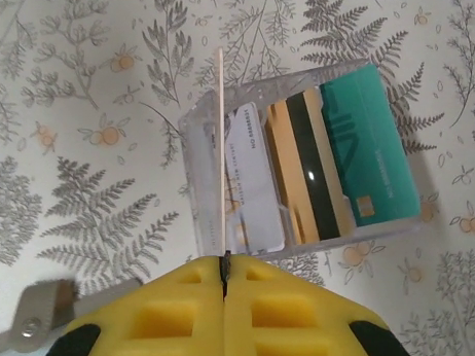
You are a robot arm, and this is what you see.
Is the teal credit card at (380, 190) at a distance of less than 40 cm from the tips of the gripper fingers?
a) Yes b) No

a) Yes

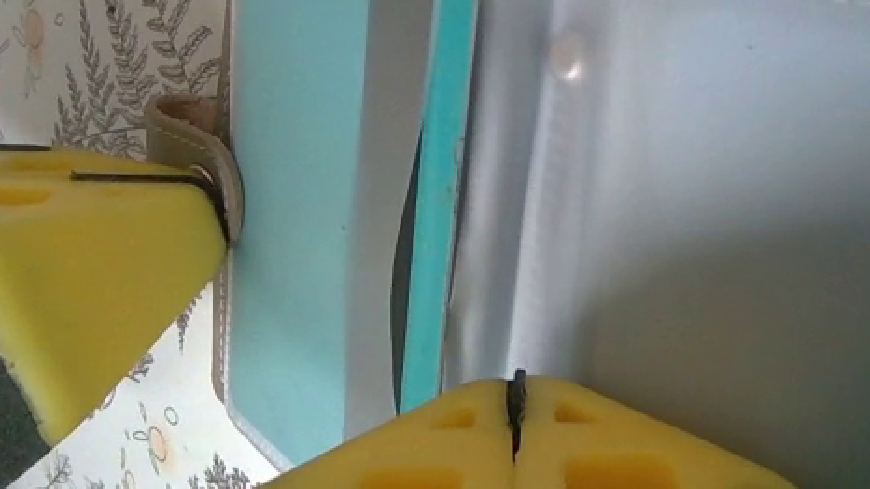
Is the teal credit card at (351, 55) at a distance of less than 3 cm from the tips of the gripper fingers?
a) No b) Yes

a) No

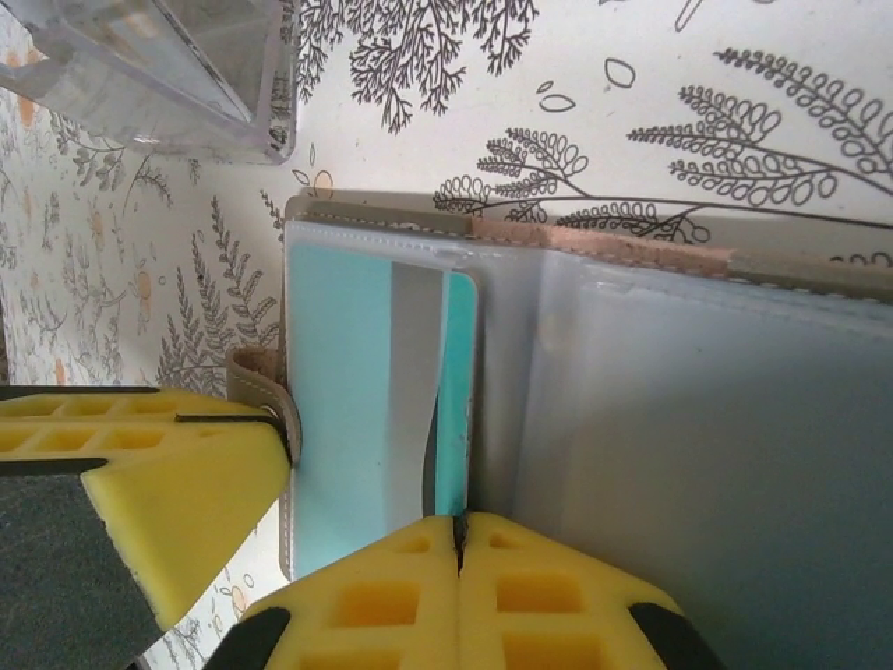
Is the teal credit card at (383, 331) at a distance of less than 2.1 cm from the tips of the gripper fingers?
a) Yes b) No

b) No

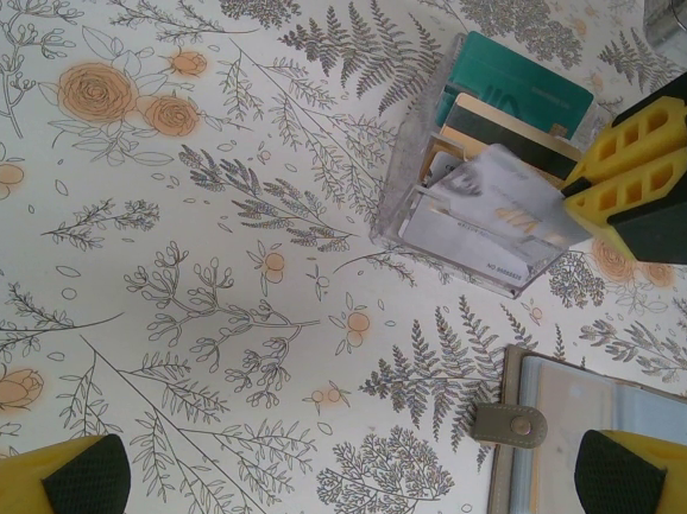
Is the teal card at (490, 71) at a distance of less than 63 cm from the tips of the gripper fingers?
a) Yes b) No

a) Yes

